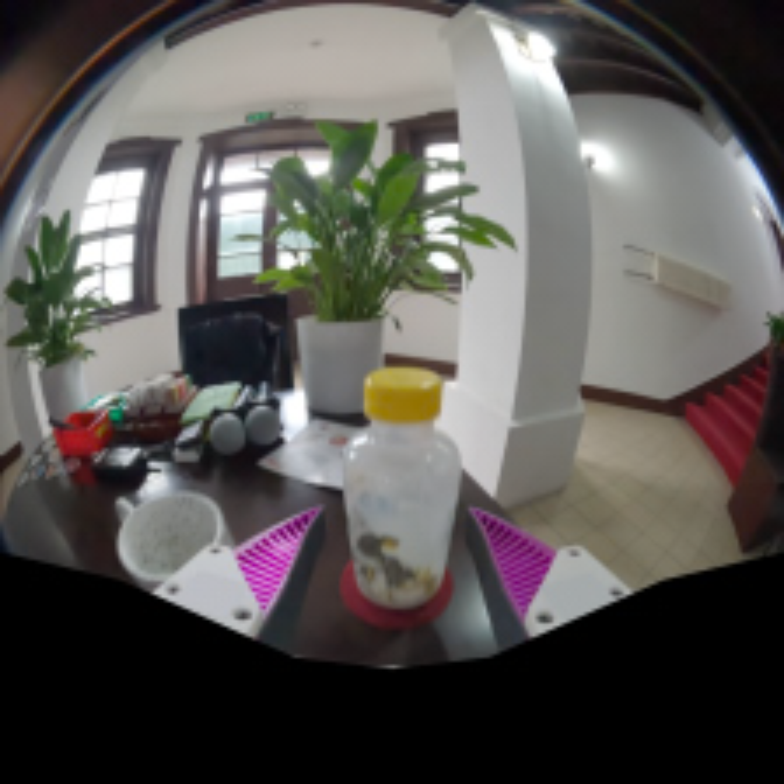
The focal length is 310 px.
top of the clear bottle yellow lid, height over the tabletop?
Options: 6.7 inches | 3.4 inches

6.7 inches

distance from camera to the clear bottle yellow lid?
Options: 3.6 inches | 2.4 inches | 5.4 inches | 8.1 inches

5.4 inches

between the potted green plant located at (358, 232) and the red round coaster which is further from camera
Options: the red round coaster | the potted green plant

the potted green plant

